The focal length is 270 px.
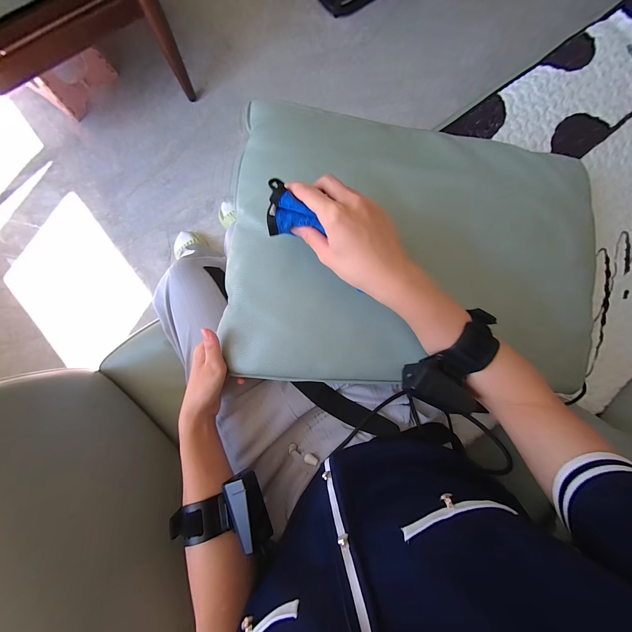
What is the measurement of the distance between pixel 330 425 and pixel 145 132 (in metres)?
1.020

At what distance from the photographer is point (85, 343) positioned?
0.777m

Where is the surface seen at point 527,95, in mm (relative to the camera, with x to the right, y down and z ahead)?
(409, -426, 513)

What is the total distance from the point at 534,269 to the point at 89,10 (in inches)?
40.56

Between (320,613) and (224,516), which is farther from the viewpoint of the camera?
(224,516)

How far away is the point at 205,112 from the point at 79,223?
52.5 centimetres

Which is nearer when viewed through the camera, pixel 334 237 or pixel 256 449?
pixel 334 237

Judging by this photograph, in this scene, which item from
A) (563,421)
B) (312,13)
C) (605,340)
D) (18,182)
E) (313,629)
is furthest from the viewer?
(312,13)

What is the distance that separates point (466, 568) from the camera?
0.565 ft

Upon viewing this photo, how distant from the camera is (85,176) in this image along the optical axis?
2.723 feet

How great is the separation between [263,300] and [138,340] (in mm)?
282

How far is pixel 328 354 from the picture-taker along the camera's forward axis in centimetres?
32.3

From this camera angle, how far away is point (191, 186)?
855mm

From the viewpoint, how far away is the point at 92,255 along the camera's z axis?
0.801 meters

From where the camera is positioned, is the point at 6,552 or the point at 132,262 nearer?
the point at 6,552

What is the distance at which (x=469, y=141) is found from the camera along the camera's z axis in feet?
1.341

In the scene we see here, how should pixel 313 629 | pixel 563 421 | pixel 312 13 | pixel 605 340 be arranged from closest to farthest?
1. pixel 313 629
2. pixel 563 421
3. pixel 605 340
4. pixel 312 13

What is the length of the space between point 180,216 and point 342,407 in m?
0.799

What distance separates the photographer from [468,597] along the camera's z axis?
0.528 feet

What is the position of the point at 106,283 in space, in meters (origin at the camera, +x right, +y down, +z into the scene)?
(-0.633, -0.098, 0.803)

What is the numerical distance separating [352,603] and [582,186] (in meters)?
0.620

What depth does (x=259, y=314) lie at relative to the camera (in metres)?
0.311

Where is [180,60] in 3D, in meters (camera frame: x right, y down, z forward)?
(-0.376, -0.707, 0.736)
